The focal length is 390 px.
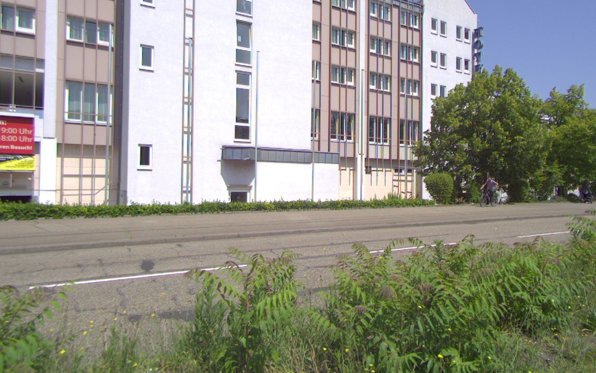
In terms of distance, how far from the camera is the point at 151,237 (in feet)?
32.2

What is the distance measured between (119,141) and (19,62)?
6.23m

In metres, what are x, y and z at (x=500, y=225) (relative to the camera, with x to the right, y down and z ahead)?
(7.27, 1.36, 14.26)

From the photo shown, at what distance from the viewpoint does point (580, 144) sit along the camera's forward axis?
1222 inches

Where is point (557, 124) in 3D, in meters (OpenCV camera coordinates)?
(20.04, -4.64, 30.40)

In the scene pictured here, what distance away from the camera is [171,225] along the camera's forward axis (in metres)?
11.2

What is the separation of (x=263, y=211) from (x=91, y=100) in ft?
44.4

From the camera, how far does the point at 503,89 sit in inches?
961

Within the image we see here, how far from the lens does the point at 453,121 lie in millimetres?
25189

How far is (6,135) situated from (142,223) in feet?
44.5

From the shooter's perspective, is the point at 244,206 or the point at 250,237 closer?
the point at 250,237

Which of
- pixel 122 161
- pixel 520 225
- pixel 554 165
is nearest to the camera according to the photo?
pixel 520 225

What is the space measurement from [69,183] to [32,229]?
13.1 metres

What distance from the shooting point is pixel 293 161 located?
24.6m

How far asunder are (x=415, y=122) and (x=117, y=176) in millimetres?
24973

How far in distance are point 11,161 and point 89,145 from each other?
3821 millimetres

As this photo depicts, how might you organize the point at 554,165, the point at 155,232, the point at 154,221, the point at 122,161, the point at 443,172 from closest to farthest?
the point at 155,232
the point at 154,221
the point at 122,161
the point at 443,172
the point at 554,165

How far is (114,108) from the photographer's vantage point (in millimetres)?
22231

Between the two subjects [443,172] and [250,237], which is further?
[443,172]

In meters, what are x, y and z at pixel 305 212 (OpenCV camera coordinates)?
(0.32, 1.01, 16.09)

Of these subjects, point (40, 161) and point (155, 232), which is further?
point (40, 161)

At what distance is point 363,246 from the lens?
372 inches

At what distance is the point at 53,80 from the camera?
67.6 ft
